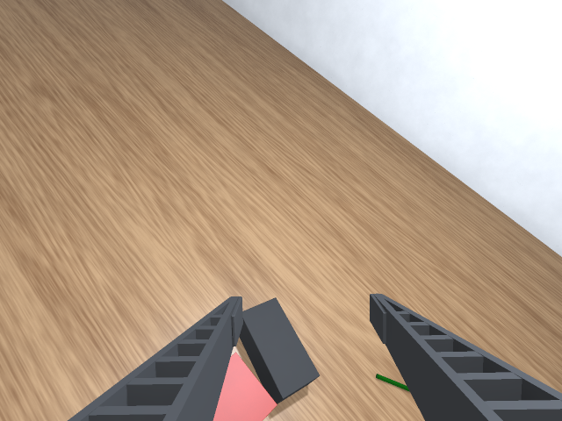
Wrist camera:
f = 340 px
Does the TCP fall short of the block located at column 276, row 351 after 0.29 metres along its heading? Answer yes or no. Answer: No
Can you see if the driver bit is left of the fingertips? Answer yes or no. Answer: No
My camera shows the driver bit; should I move up or down in this frame to point straight at it? Answer: Down
Say how the jaws should travel, in their own frame, to arrive at the spot at column 82, row 210. Answer: Left by 0.287 metres, then up by 0.019 metres, then forward by 0.295 metres
Current distance from fingertips to the spot at column 281, row 303? Answer: 0.307 metres
